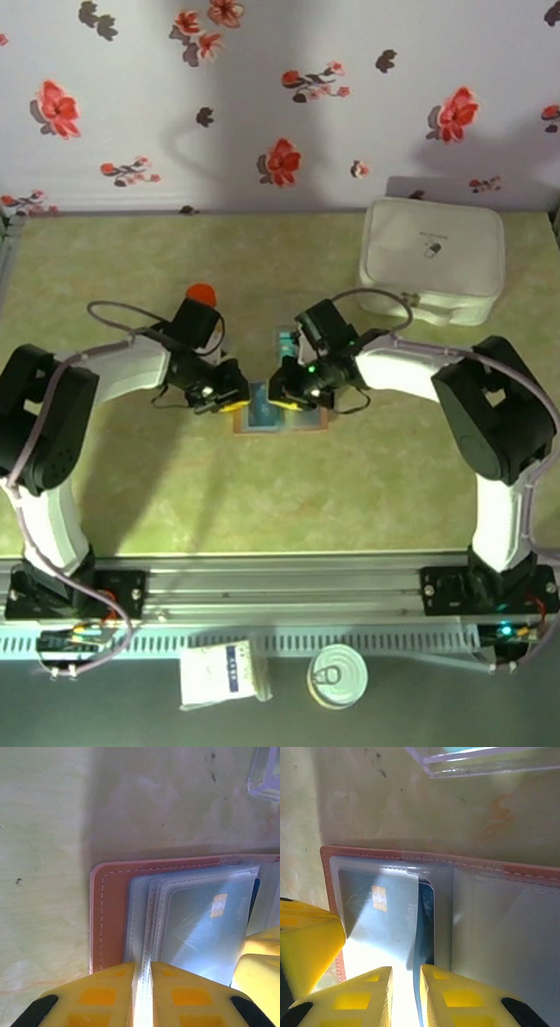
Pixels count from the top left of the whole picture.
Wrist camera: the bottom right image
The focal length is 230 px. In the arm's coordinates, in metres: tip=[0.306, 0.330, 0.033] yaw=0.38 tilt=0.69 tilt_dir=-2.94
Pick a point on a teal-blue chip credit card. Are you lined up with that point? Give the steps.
Teal-blue chip credit card: pixel (381, 922)
Where the gripper would land if lowered straight down: (418, 966)
Gap right in the image ≈ -0.022 m
Gap up in the image ≈ 0.014 m
Image right, in the arm's axes = (cos(yaw), sin(yaw)) = (cos(0.38), sin(0.38)) = (0.929, 0.371)
Image up, in the arm's axes = (-sin(yaw), cos(yaw)) = (-0.371, 0.929)
Move = gap right × image right + gap up × image up = -0.022 × (0.929, 0.371) + 0.014 × (-0.371, 0.929) = (-0.026, 0.005) m
Goal = tip + move = (0.306, 0.330) + (-0.026, 0.005) = (0.280, 0.335) m
Distance to move = √((-0.026)² + 0.005²) = 0.026 m
Lined up (within 0.02 m)? 0.026 ≥ 0.02, so no
